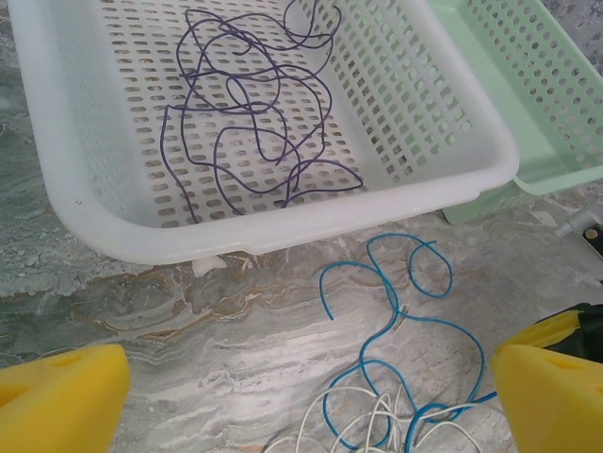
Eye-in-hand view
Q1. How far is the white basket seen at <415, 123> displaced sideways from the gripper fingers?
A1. 3.3 inches right.

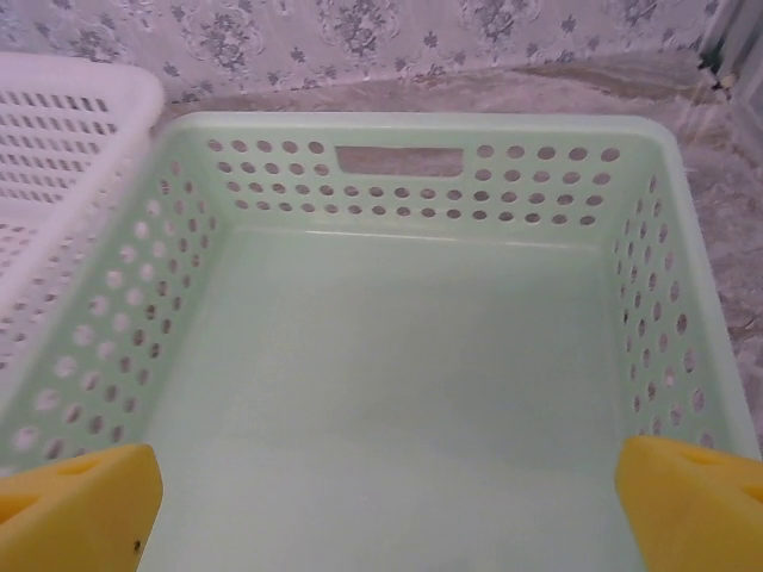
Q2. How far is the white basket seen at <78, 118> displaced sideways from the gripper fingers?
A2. 7.1 inches left.

